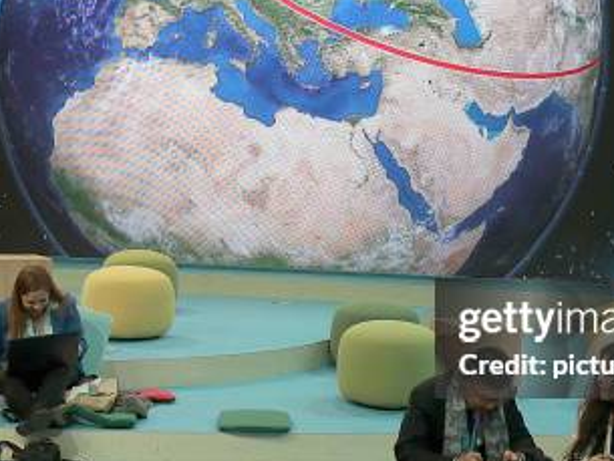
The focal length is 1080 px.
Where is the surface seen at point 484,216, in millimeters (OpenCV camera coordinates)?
(1742, -139, 10575)

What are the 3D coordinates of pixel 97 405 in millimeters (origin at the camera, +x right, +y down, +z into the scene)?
(-1132, 946, 5879)

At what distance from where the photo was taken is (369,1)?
10567 mm

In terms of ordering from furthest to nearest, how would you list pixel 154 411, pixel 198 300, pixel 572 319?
pixel 198 300 > pixel 154 411 > pixel 572 319

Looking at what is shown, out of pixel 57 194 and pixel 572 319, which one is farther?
pixel 57 194

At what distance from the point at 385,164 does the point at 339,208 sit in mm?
639

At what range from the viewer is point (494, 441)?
452cm

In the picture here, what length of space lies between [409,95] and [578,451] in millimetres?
6440

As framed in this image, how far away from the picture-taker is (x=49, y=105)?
36.6 feet

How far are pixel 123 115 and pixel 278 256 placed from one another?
2.14 m

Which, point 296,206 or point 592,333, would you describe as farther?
point 296,206

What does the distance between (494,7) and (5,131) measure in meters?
5.17

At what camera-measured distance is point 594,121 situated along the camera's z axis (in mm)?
10401

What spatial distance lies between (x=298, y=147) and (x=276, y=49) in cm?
101

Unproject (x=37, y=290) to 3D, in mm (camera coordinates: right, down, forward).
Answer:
(-1382, 309, 5560)

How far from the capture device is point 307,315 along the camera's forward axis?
31.4 ft

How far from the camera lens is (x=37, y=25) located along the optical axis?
11.1 meters

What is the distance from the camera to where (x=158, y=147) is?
1100cm

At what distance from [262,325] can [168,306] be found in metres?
1.16

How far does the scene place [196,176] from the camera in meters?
10.9

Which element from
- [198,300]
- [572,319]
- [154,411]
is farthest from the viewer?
[198,300]

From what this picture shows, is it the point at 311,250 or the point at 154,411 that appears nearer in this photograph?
the point at 154,411

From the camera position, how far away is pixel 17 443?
5579 mm
